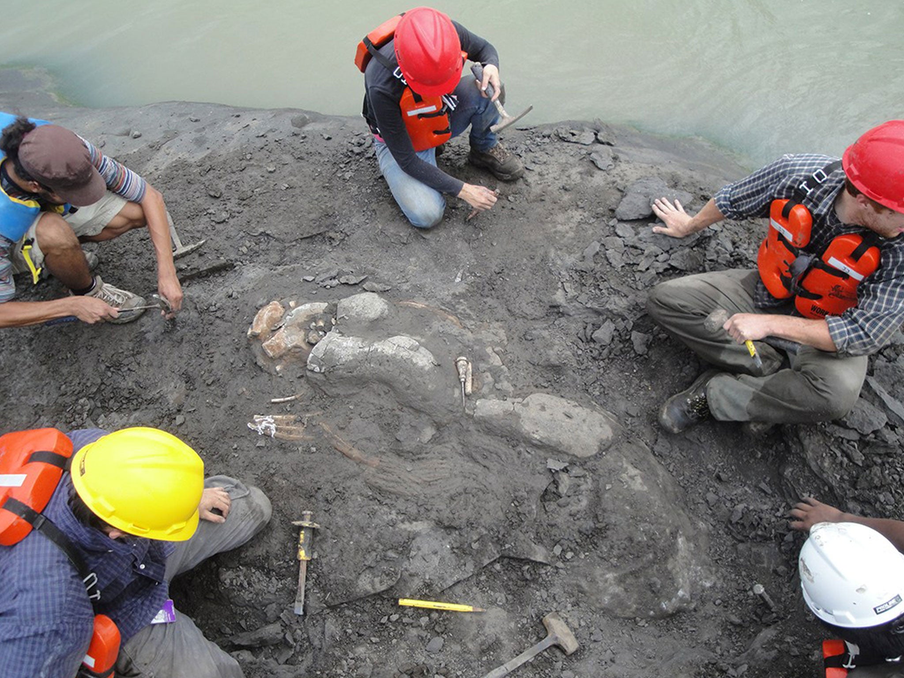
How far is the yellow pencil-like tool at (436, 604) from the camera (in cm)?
260.4
